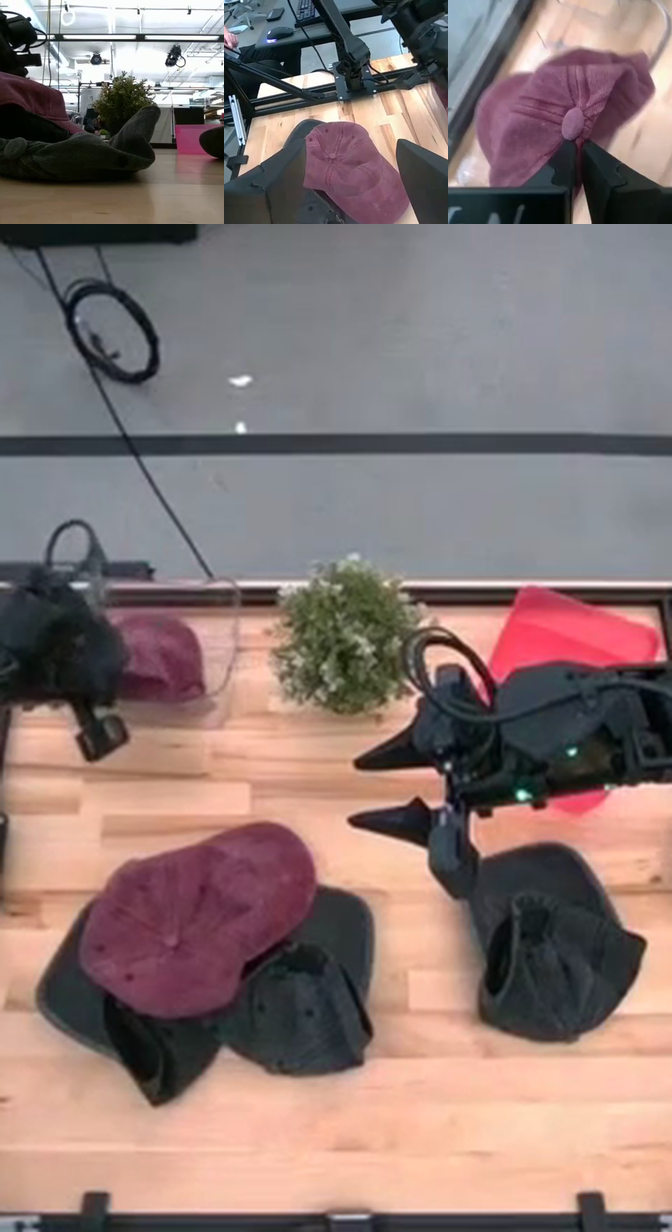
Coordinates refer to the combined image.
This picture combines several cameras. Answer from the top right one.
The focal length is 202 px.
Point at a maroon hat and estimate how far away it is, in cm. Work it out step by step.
Position in the image: (564, 124)
Opposite edges: (544, 63), (580, 148)
Apparent size = √((580 − 544)² + (148 − 63)²) = 92 px
Physical size ≈ 5.1 cm
Distance = focal length × physical size ÷ apparent size = 202 × 5.1 ÷ 92 = 11.2 cm
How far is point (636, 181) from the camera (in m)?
0.062
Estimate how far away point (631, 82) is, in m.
0.112
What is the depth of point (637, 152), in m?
0.214
